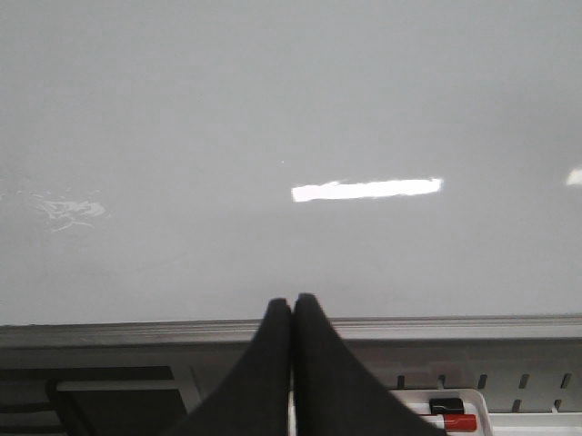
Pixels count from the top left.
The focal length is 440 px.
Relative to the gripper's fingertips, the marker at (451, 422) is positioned fifteen centimetres to the right, twenty-eight centimetres down and twenty-three centimetres forward.
